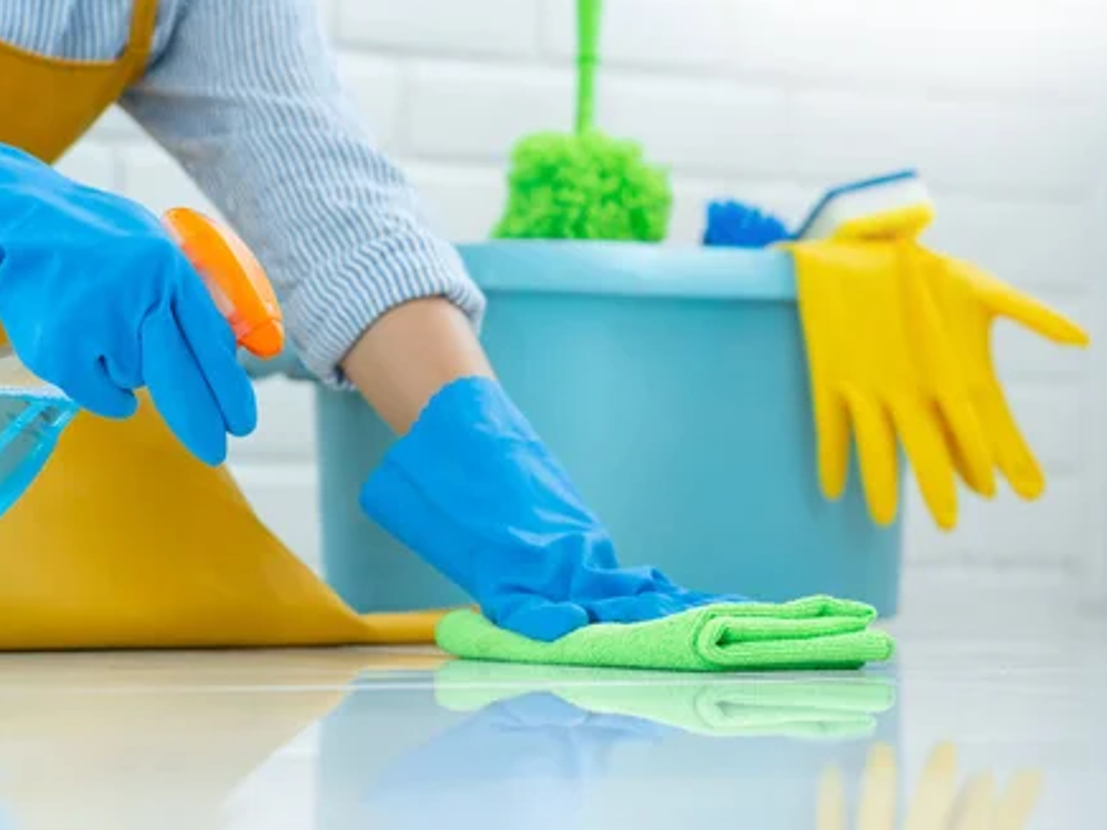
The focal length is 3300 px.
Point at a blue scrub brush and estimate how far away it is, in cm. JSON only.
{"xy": [742, 227], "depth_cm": 204.6}
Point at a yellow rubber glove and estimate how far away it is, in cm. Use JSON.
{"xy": [884, 376], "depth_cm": 190.3}
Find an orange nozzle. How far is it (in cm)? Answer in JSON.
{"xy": [232, 280], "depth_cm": 135.5}
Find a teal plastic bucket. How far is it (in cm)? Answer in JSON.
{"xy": [638, 425], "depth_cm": 193.5}
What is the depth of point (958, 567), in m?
2.50
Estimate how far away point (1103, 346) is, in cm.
253.6
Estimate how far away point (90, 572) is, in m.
1.62
